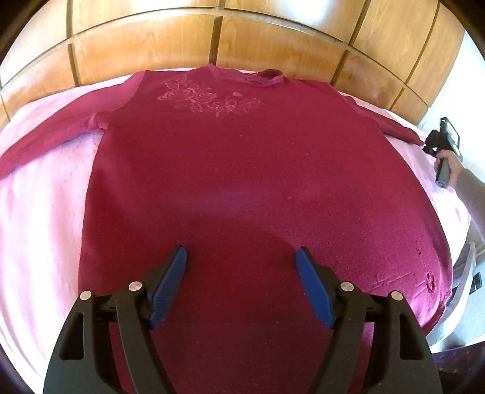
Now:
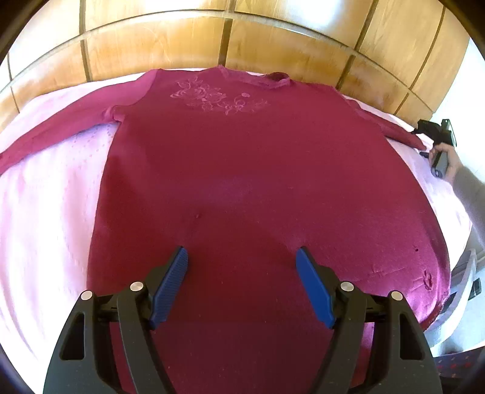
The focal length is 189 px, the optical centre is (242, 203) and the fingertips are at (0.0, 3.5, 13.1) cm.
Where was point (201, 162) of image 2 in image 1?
[190, 170]
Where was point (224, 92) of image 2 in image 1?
[215, 92]
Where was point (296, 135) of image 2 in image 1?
[292, 136]
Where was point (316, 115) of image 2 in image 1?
[312, 112]
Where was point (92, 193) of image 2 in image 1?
[78, 209]
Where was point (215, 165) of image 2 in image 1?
[205, 172]
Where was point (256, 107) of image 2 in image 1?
[248, 106]
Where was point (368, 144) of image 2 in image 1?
[367, 141]
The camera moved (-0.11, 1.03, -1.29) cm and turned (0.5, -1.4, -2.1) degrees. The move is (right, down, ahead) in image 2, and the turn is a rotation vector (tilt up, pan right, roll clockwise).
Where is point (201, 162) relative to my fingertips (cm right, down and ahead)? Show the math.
Match in image 1: (190, 170)
Lens distortion: small
With the camera's turn undone = (190, 170) rotated by (-0.5, 1.4, 2.1) degrees = (196, 170)
Shift in y = 170 - 162 = 8 px, too small to triangulate
Estimated depth ≈ 16.0 cm
Right of the camera ≈ -3.6 cm
Down from the camera ≈ -3.6 cm
Offset = (right, down, depth) - fingertips = (-3.6, -3.6, 16.0) - (0.0, 3.5, 13.1) = (-3.6, -7.1, 2.9) cm
Between the fingers? no
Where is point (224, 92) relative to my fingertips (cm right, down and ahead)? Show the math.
Match in image 1: (215, 92)
Lens distortion: too large to triangulate
Estimated depth ≈ 25.0 cm
Right of the camera ≈ -2.7 cm
Down from the camera ≈ -16.8 cm
Offset = (right, down, depth) - fingertips = (-2.7, -16.8, 25.0) - (0.0, 3.5, 13.1) = (-2.7, -20.3, 11.9) cm
Between the fingers? no
